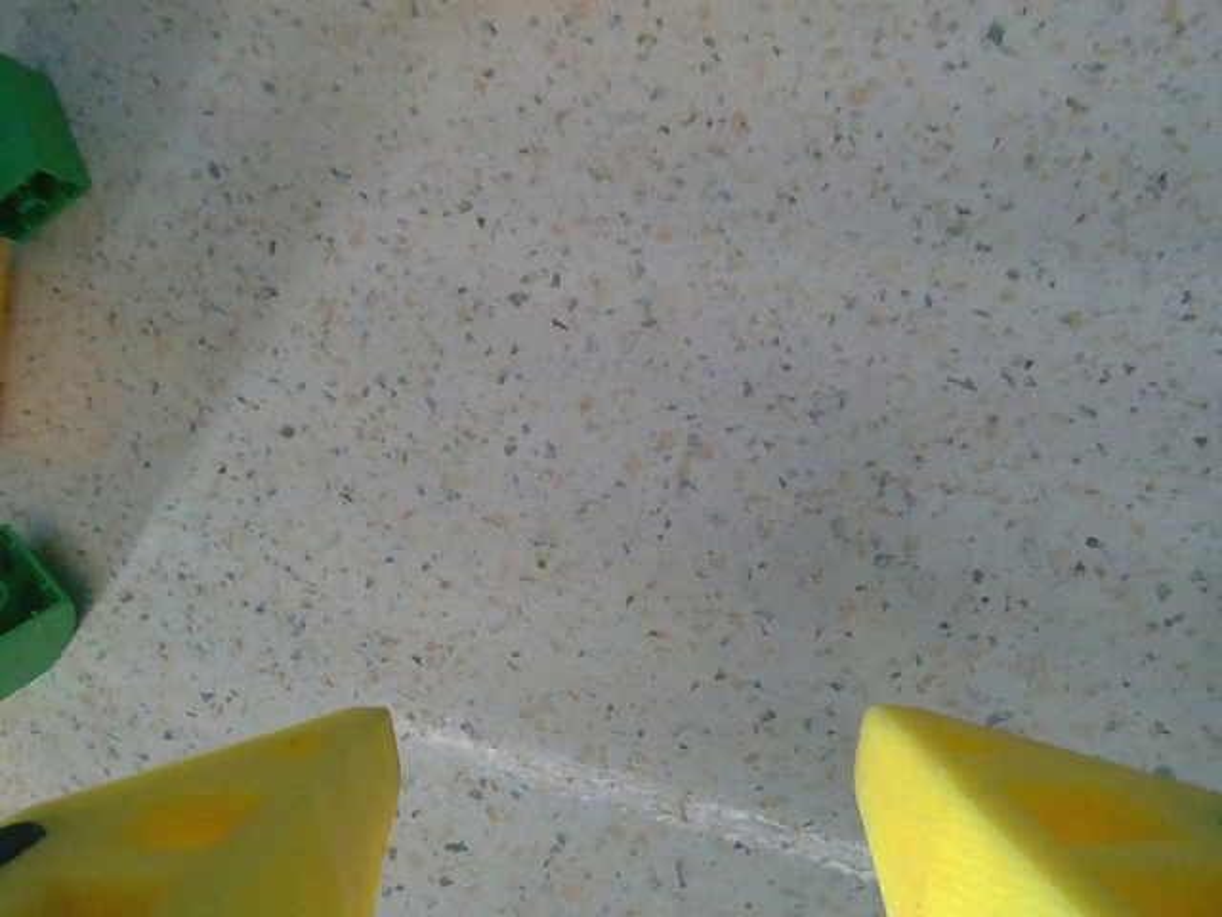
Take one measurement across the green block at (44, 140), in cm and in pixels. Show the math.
Actual span ~ 4.2 cm
Endpoints: (44, 75), (44, 224)
Span in the image = 224 - 75 = 149 px
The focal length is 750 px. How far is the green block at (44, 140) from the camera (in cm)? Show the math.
Distance from the camera = focal length * actual span / span in the image = 750 * 4.2 / 149 = 21.1 cm
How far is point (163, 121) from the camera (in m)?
0.203
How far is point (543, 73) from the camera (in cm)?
17.2
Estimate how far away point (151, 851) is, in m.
0.061
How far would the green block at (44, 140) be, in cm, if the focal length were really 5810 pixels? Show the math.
Distance from the camera = focal length * actual span / span in the image = 5810 * 4.2 / 149 = 163.8 cm
